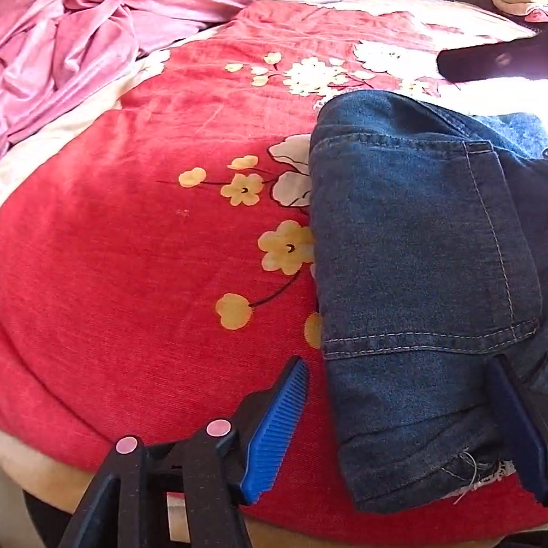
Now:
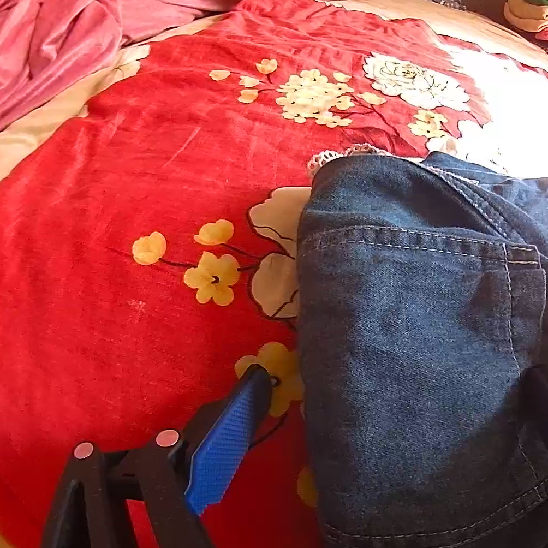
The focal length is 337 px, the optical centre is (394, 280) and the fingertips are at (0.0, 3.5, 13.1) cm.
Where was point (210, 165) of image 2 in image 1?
[235, 127]
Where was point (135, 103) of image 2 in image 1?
[164, 93]
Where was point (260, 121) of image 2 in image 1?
[271, 97]
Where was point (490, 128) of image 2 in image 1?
[466, 89]
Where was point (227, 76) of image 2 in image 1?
[240, 68]
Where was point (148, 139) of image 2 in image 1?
[181, 116]
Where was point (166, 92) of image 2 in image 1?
[190, 83]
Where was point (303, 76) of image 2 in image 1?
[303, 63]
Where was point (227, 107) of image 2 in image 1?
[244, 90]
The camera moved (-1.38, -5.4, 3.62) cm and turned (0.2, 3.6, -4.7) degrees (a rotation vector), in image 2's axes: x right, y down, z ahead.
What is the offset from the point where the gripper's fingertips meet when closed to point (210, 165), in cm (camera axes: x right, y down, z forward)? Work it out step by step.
Same point in image 1: (235, 127)
Lens distortion: too large to triangulate
Estimated depth ≈ 16.0 cm
Right of the camera ≈ -10.3 cm
Down from the camera ≈ -6.4 cm
From the fingertips = (right, down, depth) - fingertips = (-10.3, -6.4, 16.0) - (0.0, 3.5, 13.1) = (-10.3, -9.9, 2.9) cm
Is that point where the fingertips would close? no
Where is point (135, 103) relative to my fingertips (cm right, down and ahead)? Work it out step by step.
Same point in image 1: (164, 93)
Lens distortion: too large to triangulate
Estimated depth ≈ 17.0 cm
Right of the camera ≈ -19.5 cm
Down from the camera ≈ -13.3 cm
From the fingertips = (right, down, depth) - fingertips = (-19.5, -13.3, 17.0) - (0.0, 3.5, 13.1) = (-19.5, -16.8, 3.9) cm
Is that point where the fingertips would close? no
